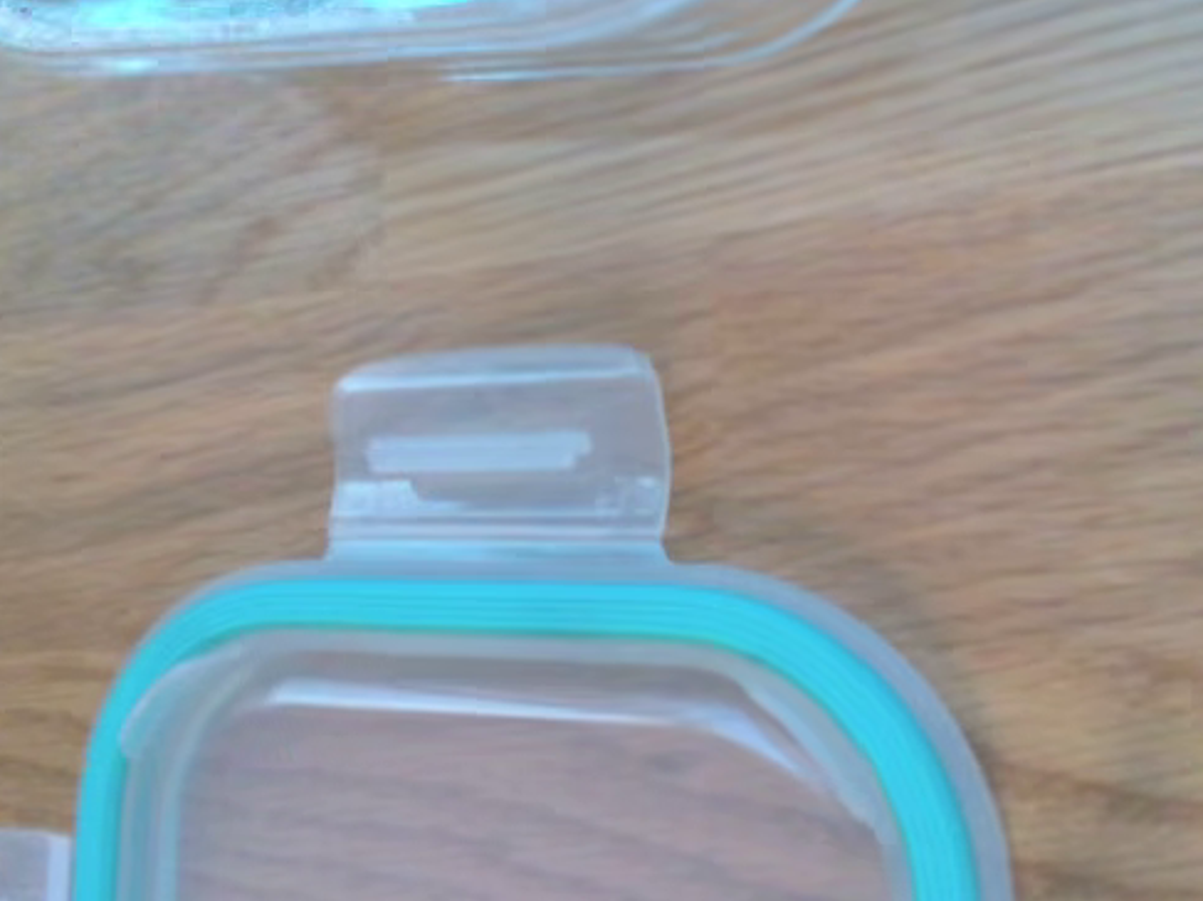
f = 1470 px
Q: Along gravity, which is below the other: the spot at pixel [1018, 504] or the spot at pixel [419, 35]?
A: It's the spot at pixel [1018, 504].
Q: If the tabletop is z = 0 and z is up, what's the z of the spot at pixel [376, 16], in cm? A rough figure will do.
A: Its height is 5 cm.
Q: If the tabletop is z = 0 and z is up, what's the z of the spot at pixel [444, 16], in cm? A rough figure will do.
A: Its height is 5 cm.
